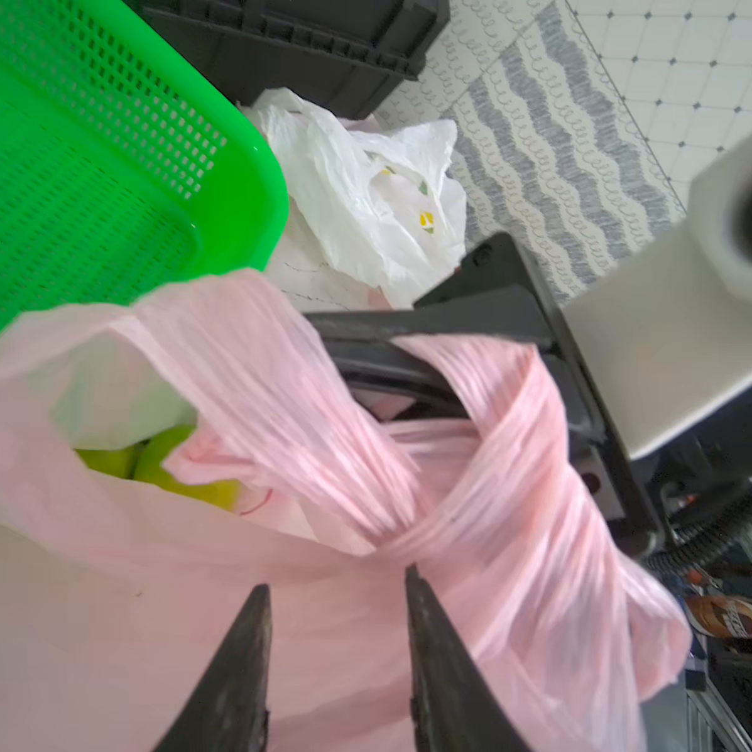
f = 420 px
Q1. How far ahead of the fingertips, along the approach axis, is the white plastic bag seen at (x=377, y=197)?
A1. approximately 399 mm

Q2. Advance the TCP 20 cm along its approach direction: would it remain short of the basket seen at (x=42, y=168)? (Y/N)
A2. Y

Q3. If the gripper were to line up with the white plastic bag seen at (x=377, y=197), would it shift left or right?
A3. right

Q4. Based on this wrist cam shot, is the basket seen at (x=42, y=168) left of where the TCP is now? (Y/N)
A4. Y

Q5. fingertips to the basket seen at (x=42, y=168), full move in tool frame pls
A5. left 224 mm, up 69 mm, forward 284 mm

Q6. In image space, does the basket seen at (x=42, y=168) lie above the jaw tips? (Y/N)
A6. Y

